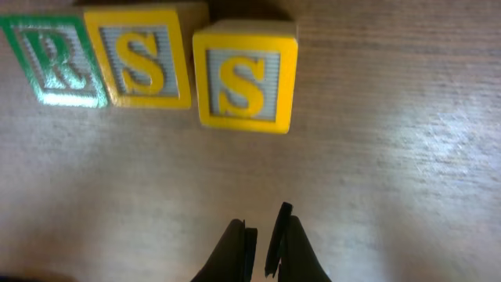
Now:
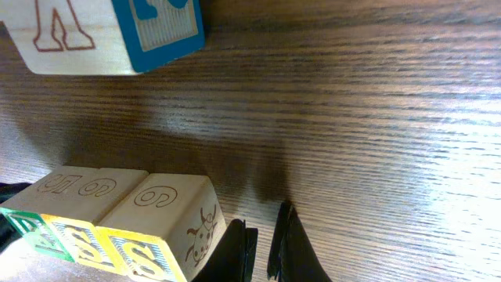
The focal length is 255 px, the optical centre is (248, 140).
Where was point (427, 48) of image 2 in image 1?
out of view
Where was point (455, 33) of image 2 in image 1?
out of view
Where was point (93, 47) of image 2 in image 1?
out of view
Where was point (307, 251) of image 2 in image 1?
on the gripper
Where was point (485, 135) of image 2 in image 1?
out of view
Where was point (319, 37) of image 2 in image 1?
out of view
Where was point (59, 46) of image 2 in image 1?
out of view
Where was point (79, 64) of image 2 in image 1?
out of view
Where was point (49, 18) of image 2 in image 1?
out of view
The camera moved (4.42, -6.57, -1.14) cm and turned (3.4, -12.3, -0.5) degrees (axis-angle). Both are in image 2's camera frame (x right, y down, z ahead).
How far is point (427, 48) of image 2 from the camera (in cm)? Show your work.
Match in image 1: out of view, so can't triangulate
Estimated depth ≈ 5.6 cm
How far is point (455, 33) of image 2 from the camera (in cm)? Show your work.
Match in image 1: out of view, so can't triangulate
Estimated depth ≈ 5.3 cm
